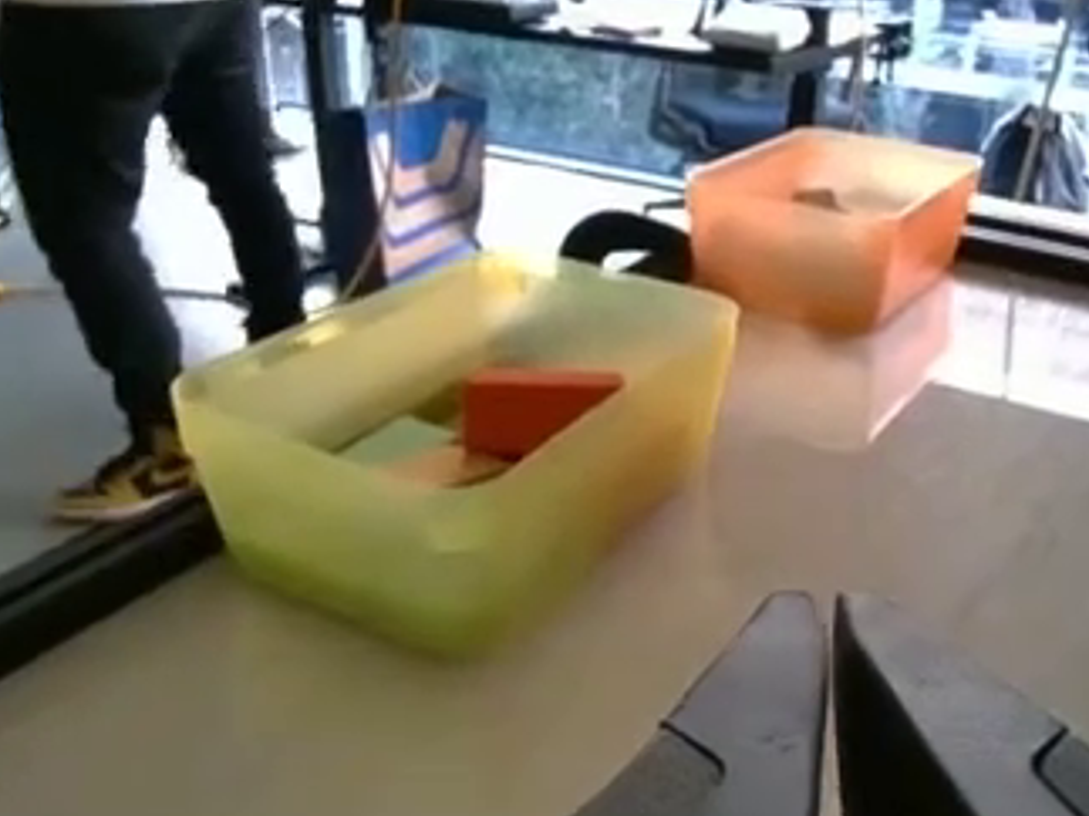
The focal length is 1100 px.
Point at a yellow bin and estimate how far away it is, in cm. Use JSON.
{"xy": [433, 564], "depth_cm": 31.6}
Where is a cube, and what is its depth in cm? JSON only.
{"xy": [524, 402], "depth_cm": 41.5}
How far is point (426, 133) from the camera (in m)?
2.888
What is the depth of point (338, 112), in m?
2.769
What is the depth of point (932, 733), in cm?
7.3
